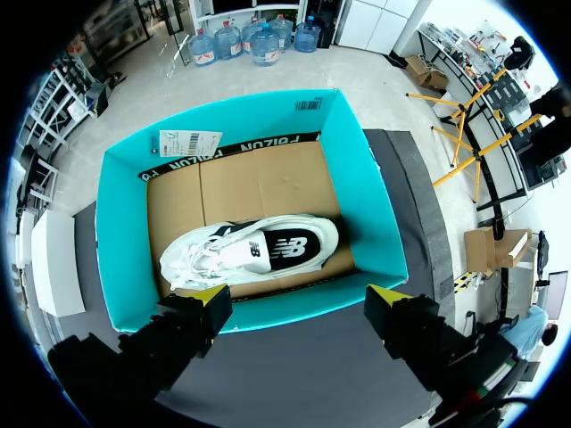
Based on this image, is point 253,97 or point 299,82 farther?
point 299,82

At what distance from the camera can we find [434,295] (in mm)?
348

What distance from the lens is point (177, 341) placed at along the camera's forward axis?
1.89 inches

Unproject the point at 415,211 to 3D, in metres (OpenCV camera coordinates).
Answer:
(0.273, -0.018, 0.380)

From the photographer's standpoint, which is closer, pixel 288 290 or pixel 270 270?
pixel 270 270

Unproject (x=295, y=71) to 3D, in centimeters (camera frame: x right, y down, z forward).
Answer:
(-3.2, -144.1, 141.3)

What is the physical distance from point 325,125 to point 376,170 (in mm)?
163

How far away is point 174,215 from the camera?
1.019ft

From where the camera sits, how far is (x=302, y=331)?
0.996 feet

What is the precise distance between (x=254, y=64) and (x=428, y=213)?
2.014 m

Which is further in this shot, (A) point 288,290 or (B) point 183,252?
(A) point 288,290

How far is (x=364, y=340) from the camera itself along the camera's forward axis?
0.310 metres

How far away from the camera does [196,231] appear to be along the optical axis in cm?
26.3

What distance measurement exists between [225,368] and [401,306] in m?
0.383

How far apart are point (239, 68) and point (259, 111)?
1843 millimetres

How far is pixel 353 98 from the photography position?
4.649ft

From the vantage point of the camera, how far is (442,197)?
4.342 ft
